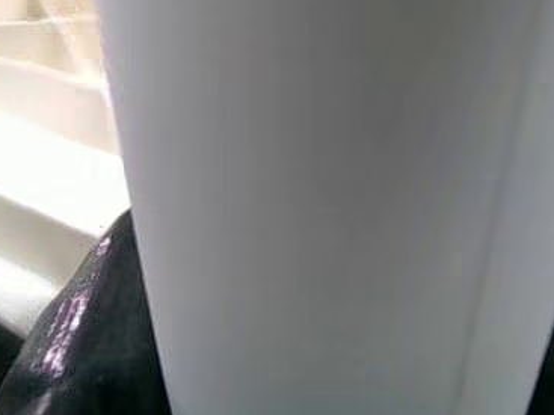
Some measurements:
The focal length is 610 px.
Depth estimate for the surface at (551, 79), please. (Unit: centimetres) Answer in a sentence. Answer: Seen from the camera, the surface at (551, 79) lies at a depth of 4.9 centimetres.
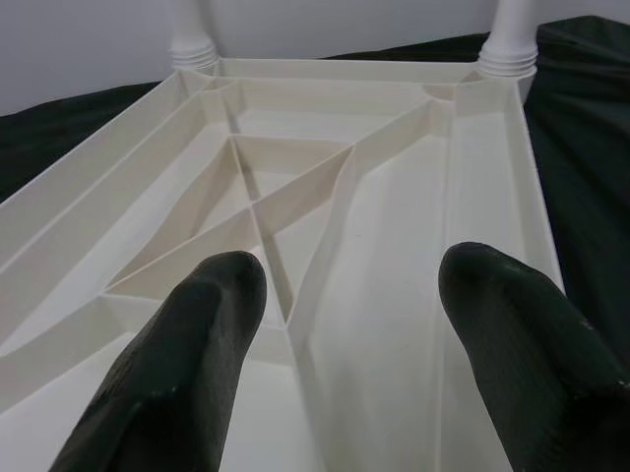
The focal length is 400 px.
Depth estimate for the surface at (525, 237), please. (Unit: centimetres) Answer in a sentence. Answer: Seen from the camera, the surface at (525, 237) lies at a depth of 21.6 centimetres.
